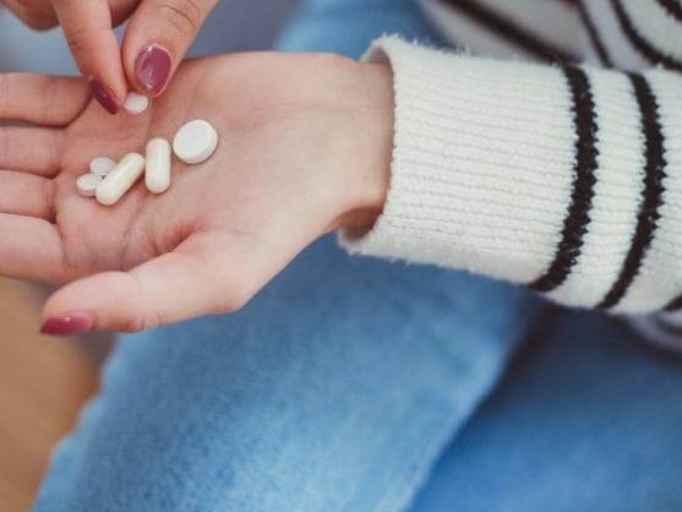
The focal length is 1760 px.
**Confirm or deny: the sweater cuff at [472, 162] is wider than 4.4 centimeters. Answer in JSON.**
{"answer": true}

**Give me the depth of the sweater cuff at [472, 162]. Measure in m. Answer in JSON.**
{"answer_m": 0.564}

